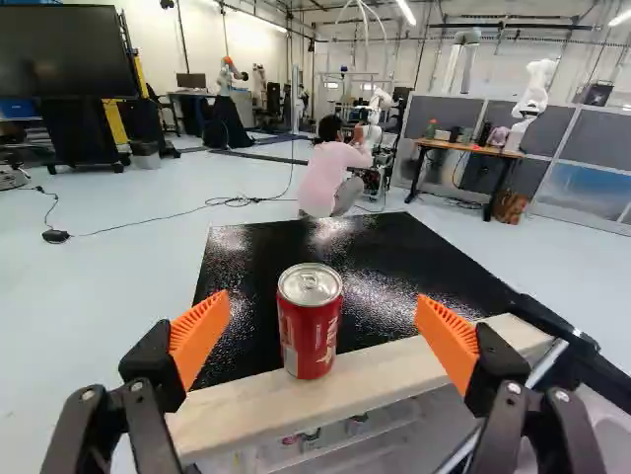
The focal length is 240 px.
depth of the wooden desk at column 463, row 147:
255 centimetres
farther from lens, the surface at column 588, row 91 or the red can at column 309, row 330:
the surface at column 588, row 91
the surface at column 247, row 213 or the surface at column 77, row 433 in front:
the surface at column 77, row 433
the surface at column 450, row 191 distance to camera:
326 centimetres
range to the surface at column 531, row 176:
282 centimetres
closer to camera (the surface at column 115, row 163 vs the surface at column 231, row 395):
the surface at column 231, row 395
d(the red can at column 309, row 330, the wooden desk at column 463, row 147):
301 centimetres
